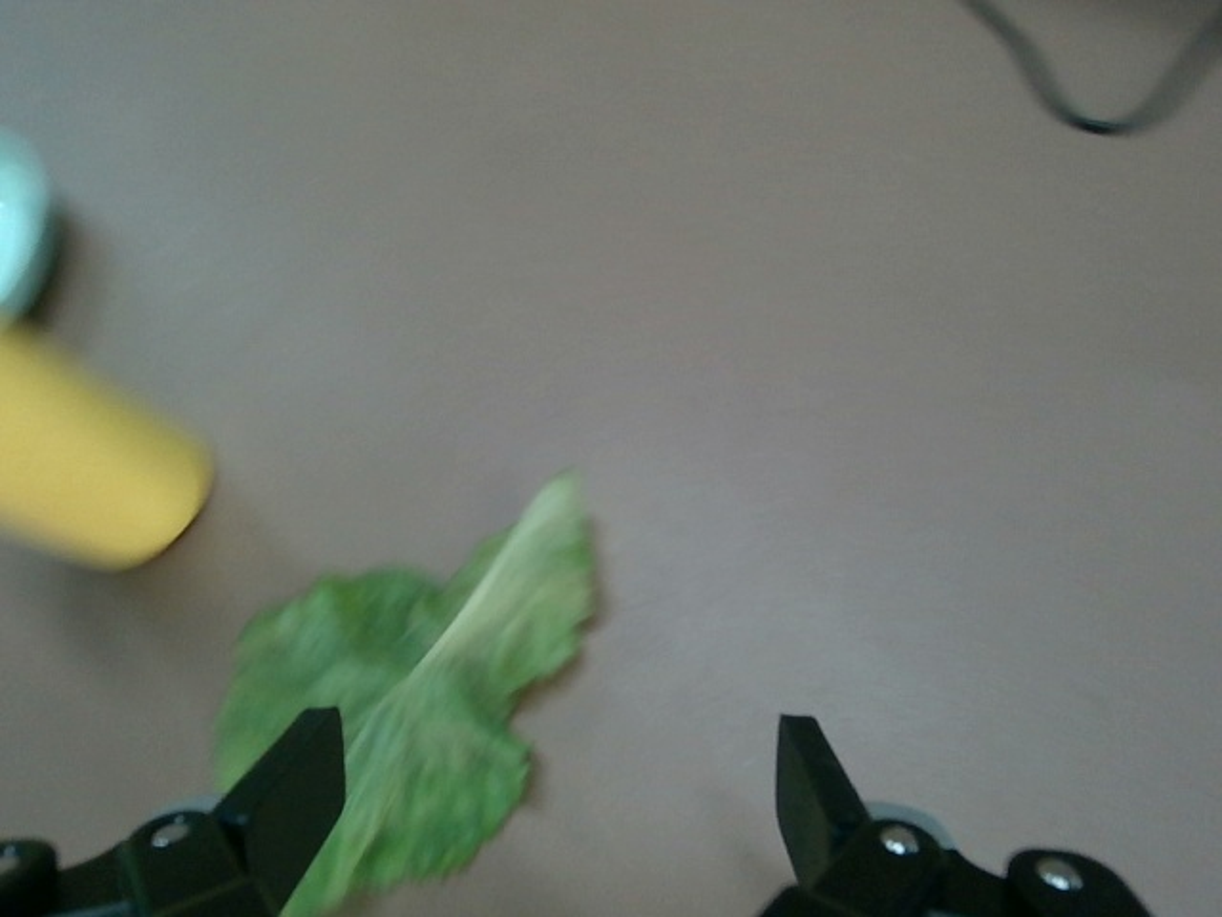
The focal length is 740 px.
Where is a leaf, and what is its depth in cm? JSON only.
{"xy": [426, 663], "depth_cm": 25.7}
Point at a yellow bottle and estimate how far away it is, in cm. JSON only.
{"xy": [104, 482], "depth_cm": 27.7}
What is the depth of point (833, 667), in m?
0.25
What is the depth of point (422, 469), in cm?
31.1
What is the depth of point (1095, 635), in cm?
24.4
